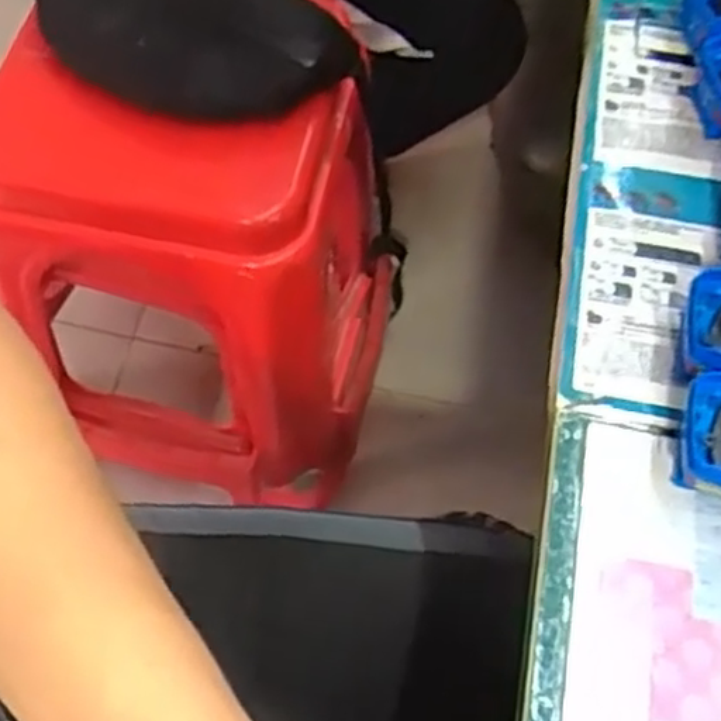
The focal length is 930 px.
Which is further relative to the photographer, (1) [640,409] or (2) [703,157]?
(2) [703,157]

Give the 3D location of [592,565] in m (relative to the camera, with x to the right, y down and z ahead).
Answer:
(0.099, 0.088, 0.399)

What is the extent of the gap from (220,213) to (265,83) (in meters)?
0.14

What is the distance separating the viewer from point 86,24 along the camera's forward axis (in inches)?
31.33

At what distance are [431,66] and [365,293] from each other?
0.936 ft

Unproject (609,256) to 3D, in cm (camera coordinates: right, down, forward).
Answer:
(12.9, -5.4, 48.7)

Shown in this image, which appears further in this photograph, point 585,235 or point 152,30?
point 152,30

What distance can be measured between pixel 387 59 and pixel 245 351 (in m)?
0.43

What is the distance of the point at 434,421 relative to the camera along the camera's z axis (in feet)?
4.15

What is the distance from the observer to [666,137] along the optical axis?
21.20 inches

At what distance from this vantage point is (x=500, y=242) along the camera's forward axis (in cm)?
157.3

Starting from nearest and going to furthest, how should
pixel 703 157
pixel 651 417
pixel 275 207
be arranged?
pixel 651 417
pixel 703 157
pixel 275 207

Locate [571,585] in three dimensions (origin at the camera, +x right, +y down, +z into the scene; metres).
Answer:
(0.089, 0.095, 0.393)

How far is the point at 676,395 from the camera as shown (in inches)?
17.56

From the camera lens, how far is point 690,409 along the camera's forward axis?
0.43m

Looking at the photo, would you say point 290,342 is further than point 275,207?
Yes

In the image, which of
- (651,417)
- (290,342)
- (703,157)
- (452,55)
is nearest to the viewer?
(651,417)

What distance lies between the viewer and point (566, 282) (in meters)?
0.48

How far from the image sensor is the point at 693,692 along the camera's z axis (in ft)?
1.24

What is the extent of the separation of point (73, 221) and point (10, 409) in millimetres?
446

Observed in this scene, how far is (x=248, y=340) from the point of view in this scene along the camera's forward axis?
2.728 feet

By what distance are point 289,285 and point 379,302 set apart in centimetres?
42.4
